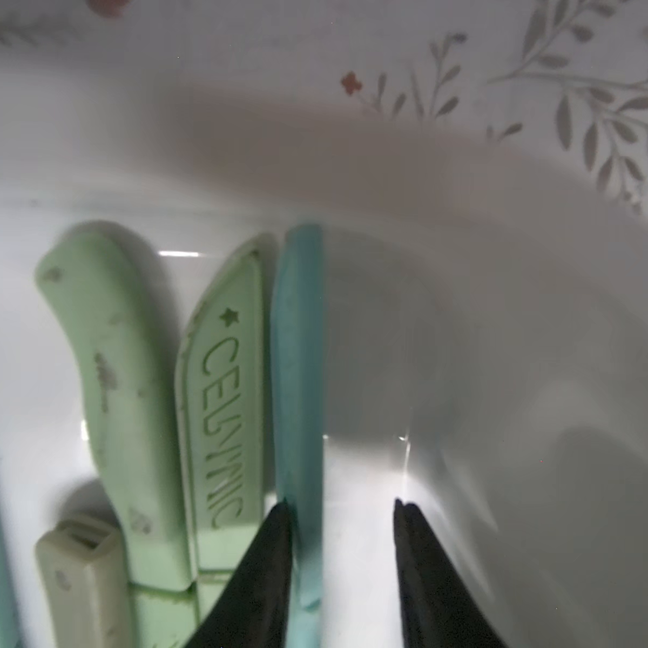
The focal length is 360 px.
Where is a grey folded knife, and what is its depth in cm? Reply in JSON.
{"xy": [82, 577], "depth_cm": 8.7}
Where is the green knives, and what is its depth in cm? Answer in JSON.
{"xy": [112, 364], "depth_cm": 7.5}
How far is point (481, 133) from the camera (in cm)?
8.4
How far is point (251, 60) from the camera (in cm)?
7.4
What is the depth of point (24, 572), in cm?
9.7
